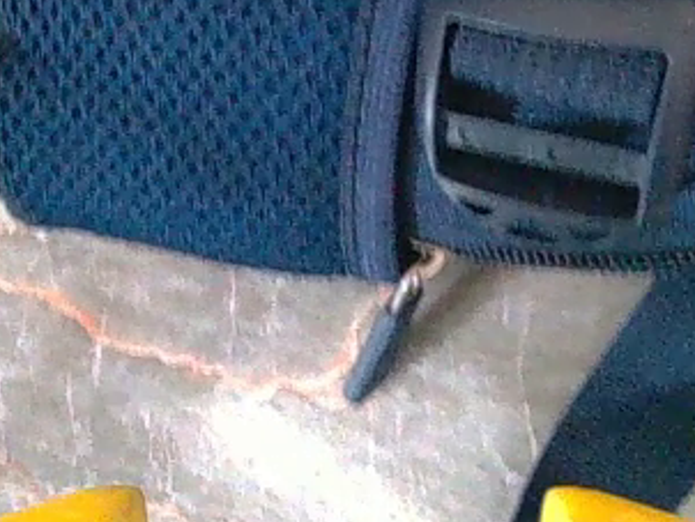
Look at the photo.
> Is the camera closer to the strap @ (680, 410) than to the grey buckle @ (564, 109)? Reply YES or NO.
NO
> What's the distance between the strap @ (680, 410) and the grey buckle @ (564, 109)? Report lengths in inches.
around 2.9 in
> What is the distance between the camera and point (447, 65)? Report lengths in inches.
around 4.3 in
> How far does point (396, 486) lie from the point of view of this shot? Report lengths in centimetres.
around 17.8 cm
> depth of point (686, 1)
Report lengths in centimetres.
around 9.4 cm
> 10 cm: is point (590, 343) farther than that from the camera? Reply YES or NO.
YES
